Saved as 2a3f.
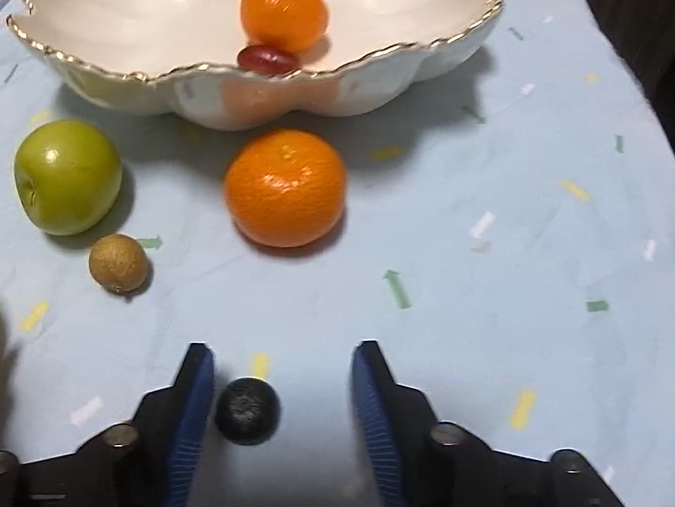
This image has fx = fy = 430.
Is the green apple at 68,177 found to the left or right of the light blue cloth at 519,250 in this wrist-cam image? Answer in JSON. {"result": "left"}
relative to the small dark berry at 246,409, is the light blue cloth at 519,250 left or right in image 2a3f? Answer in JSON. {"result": "right"}
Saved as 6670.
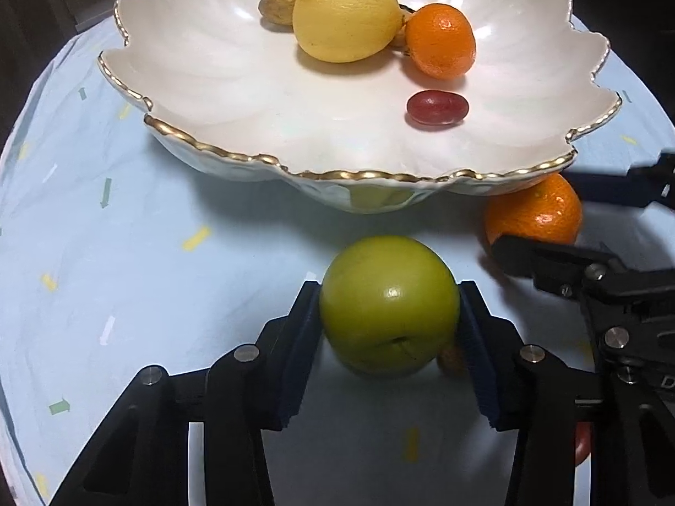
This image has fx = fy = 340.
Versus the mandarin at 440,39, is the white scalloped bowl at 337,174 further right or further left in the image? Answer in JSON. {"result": "left"}
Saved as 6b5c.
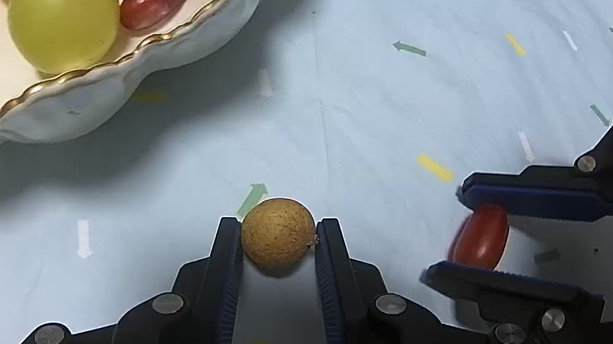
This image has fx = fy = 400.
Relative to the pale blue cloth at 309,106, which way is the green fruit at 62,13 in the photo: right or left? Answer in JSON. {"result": "left"}
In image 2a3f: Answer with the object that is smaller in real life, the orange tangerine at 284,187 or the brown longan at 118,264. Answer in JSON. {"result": "brown longan"}
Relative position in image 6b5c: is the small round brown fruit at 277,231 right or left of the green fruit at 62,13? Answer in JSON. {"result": "right"}
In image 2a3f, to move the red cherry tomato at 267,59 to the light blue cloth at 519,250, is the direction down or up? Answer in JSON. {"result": "down"}
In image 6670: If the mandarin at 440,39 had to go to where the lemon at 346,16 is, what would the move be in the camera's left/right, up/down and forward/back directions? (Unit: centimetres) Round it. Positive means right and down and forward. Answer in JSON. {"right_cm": -5, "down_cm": -1, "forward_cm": -1}
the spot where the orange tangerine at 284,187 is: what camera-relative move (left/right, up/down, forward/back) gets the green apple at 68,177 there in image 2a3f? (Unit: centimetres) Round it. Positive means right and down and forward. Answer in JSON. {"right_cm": 8, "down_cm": 1, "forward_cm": 0}
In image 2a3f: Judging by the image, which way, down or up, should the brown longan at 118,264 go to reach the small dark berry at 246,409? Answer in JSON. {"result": "down"}
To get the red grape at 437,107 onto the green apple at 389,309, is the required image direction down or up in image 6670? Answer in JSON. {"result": "down"}
